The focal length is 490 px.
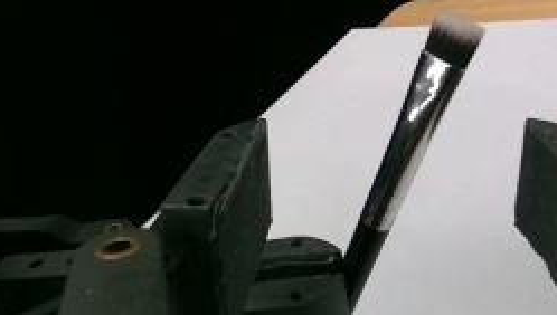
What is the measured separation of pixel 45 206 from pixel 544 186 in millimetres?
1283

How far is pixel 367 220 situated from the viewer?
0.109 meters

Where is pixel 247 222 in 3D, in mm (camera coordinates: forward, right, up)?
(88, -5, -11)

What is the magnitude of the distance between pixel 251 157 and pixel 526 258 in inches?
8.42

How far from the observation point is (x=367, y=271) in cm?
11.8

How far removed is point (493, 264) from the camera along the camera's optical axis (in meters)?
0.256

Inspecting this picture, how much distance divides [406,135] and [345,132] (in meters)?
0.345

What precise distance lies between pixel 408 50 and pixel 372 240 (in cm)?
42.2

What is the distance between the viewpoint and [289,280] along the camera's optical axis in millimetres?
118

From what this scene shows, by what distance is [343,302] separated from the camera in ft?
0.380

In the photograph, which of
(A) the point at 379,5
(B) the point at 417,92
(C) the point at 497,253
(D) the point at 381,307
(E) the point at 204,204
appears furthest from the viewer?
(A) the point at 379,5

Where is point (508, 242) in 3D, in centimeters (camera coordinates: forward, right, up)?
(26.0, 12.9, -4.8)

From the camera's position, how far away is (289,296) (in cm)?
11.3

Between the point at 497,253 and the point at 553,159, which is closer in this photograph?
the point at 553,159

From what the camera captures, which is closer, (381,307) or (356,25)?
(381,307)

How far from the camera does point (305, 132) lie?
481 millimetres

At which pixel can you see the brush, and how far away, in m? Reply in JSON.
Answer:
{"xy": [417, 135], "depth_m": 0.096}

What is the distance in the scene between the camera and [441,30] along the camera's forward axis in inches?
3.45
